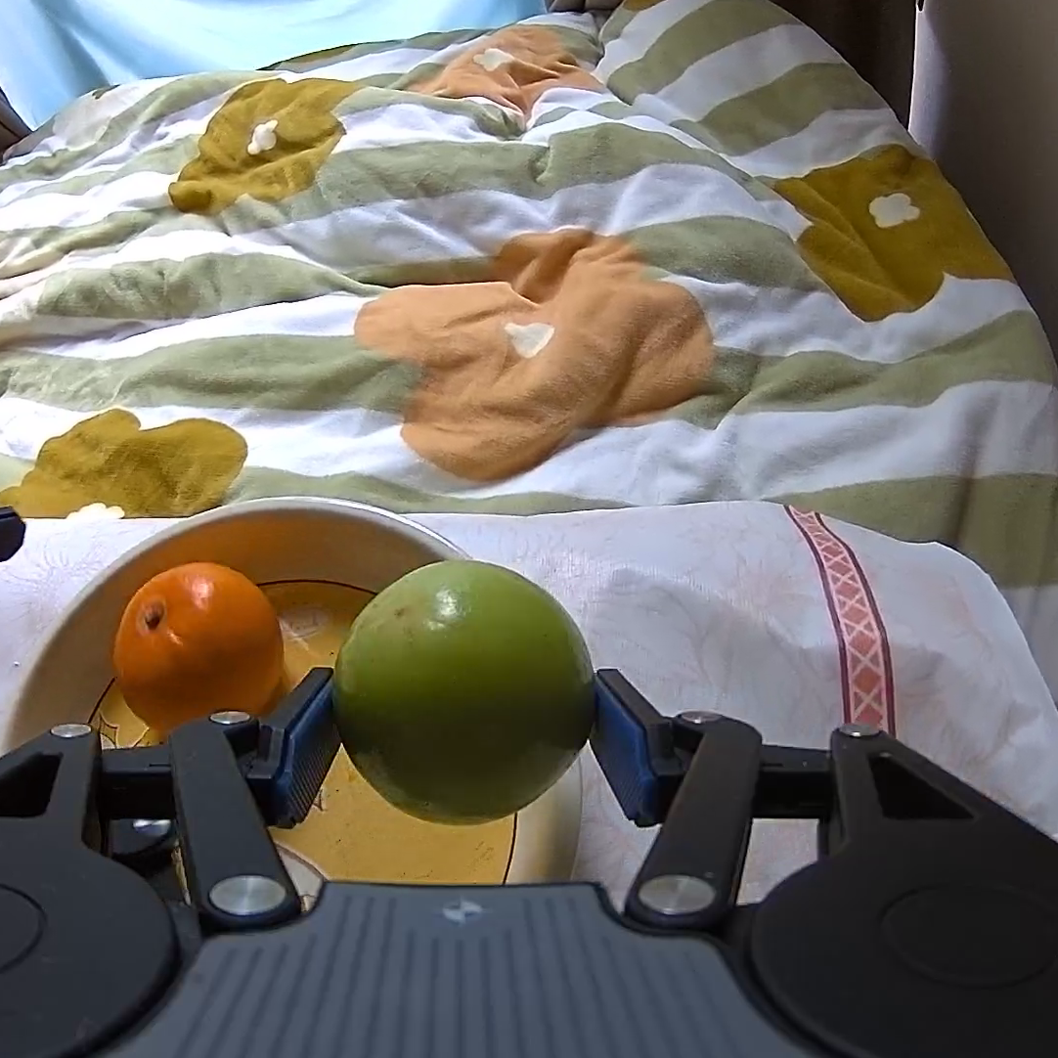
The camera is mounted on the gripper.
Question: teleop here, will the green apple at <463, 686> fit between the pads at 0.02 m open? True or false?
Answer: false

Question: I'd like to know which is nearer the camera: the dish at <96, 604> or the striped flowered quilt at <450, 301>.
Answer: the dish

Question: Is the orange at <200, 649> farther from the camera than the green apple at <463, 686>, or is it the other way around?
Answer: the orange

